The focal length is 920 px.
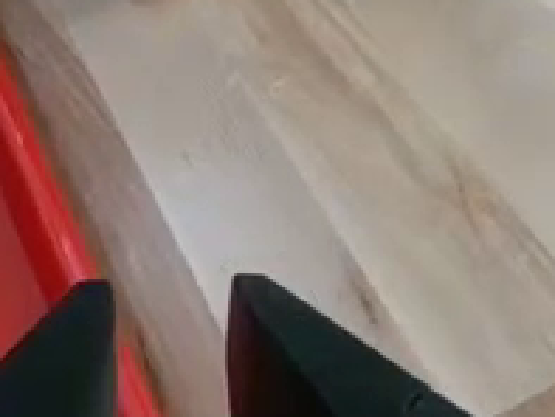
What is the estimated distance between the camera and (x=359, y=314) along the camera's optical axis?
269 millimetres

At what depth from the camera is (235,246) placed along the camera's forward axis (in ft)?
0.943

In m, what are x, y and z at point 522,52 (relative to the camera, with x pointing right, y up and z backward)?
(0.072, 0.048, -0.294)

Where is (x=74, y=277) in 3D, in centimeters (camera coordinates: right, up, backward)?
(-6.1, -2.1, -27.1)

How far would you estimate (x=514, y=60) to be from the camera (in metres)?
0.294

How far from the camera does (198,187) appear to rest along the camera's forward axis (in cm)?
30.0

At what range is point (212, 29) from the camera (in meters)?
0.328

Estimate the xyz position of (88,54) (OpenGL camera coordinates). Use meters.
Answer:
(-0.071, 0.058, -0.337)

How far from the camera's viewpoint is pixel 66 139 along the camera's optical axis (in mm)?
322

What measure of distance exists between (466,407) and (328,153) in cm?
8.6

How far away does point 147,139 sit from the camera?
0.313m

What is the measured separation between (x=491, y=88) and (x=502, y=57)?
0.011 meters

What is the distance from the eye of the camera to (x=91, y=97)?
0.327 m

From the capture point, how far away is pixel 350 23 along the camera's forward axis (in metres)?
0.314

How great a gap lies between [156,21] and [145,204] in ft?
0.251

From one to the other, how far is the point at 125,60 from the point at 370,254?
0.120 meters

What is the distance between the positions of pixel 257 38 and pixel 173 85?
0.034 m
